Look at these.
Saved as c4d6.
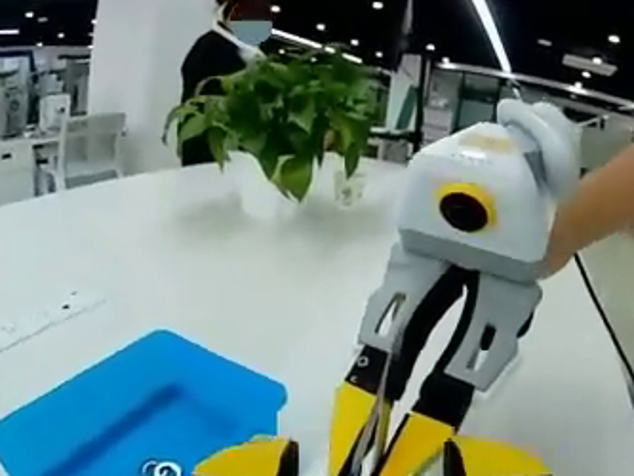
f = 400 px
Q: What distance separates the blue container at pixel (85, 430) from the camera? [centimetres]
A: 21.9
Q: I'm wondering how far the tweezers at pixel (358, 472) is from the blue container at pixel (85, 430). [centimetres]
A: 19.4
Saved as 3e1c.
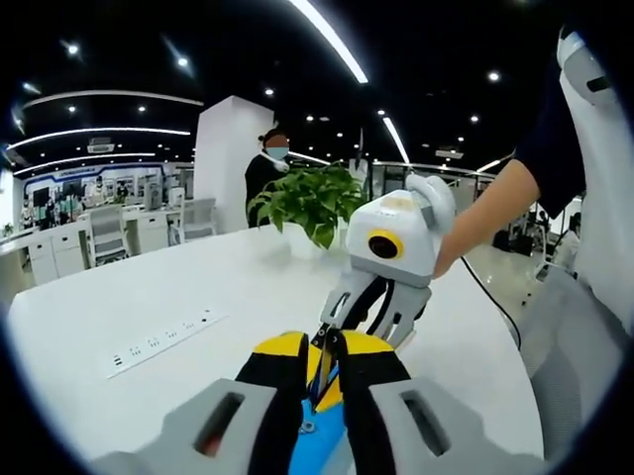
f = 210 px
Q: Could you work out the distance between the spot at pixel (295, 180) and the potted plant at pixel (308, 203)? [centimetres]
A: 12.0
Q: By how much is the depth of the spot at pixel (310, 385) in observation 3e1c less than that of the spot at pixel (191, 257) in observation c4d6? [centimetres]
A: 43.3
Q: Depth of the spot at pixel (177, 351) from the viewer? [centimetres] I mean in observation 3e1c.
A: 23.5
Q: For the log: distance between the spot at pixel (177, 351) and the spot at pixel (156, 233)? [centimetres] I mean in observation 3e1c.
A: 234.4
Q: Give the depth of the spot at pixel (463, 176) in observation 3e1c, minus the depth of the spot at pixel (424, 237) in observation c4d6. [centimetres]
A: 453.0
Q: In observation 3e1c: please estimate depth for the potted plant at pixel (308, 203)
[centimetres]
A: 61.6
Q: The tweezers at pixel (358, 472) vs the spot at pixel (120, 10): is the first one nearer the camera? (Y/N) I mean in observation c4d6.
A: Y.
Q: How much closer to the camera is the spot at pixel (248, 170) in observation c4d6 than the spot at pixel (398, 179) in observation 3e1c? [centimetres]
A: 445.9
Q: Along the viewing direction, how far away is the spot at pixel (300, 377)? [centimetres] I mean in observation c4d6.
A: 33.2
